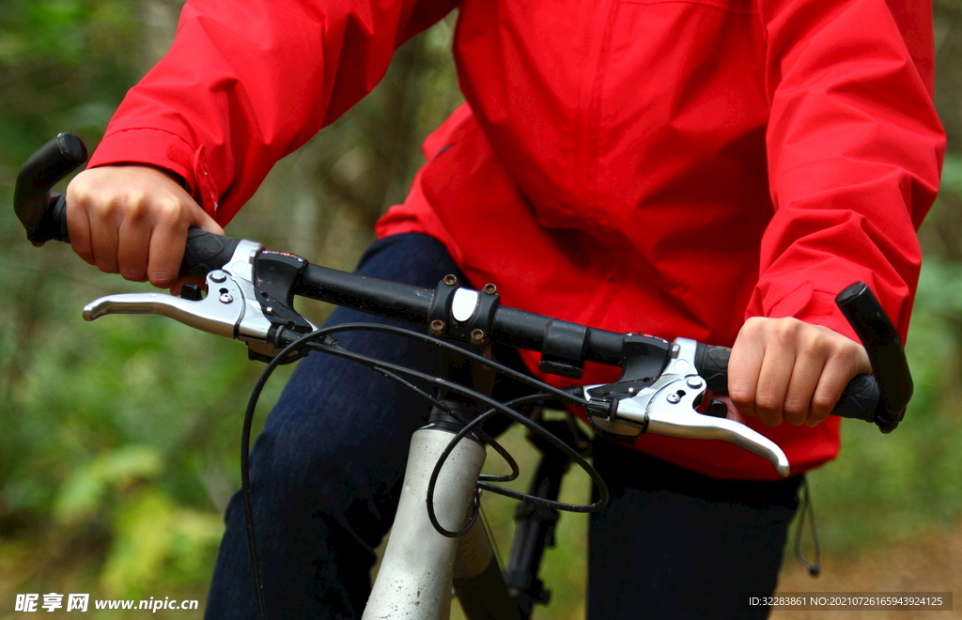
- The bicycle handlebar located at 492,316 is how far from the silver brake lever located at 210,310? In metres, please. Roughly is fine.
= 0.18
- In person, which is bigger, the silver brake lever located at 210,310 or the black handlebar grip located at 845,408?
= silver brake lever
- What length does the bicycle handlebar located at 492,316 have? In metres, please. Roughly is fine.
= 0.57
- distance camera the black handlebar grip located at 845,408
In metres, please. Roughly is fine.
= 0.74
